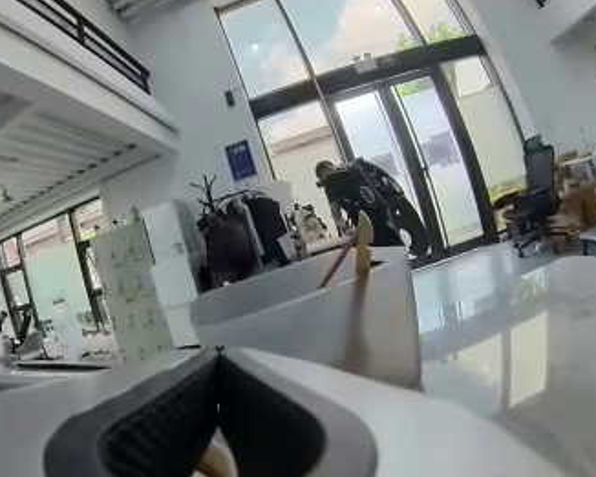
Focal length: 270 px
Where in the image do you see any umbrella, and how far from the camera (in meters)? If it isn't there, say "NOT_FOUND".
NOT_FOUND
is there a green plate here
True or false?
False.
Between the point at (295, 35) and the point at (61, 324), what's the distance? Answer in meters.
About 5.88 m.
